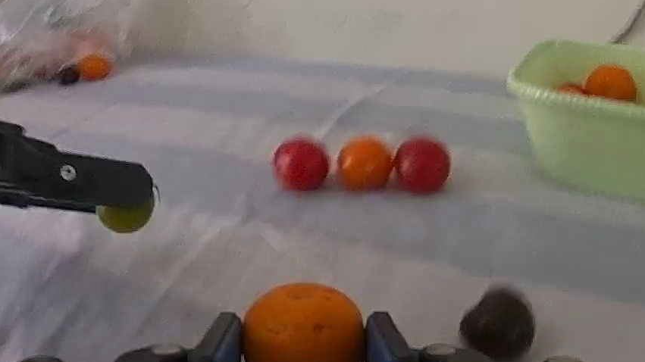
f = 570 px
[request] After turning the picture upside down, would the orange located at 303,333 end up nearer the bottom edge than the small red fruit located at 299,162?
[reply] no
[request] Under the convention that brightness falls off with distance from the lens in a depth image, which object shows up more dimly, the orange located at 303,333 or the small red fruit located at 299,162?
[reply] the small red fruit
[request] If the picture loses rows of pixels from its top, does the orange located at 303,333 outlast the small red fruit located at 299,162?
[reply] yes
[request] If the small red fruit located at 299,162 and the orange located at 303,333 were towed in a line straight toward the camera, would the orange located at 303,333 be in front?
[reply] yes
